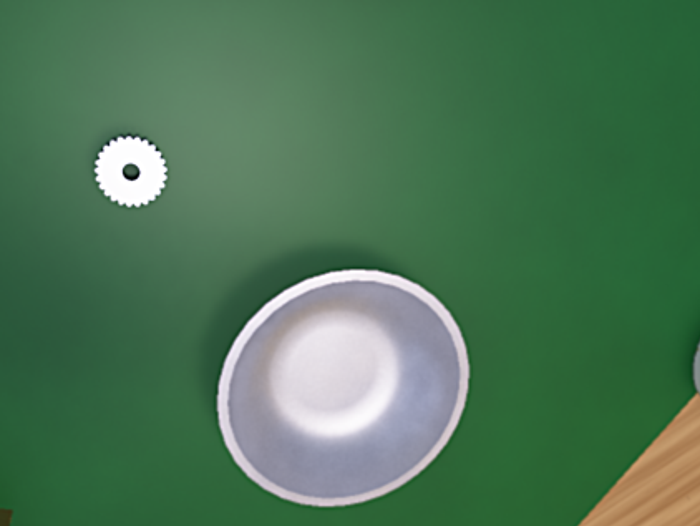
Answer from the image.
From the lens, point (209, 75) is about 22.2 centimeters away.
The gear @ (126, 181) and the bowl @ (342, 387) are 10.3 centimeters apart.
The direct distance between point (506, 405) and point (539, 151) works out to 9.7 centimeters.
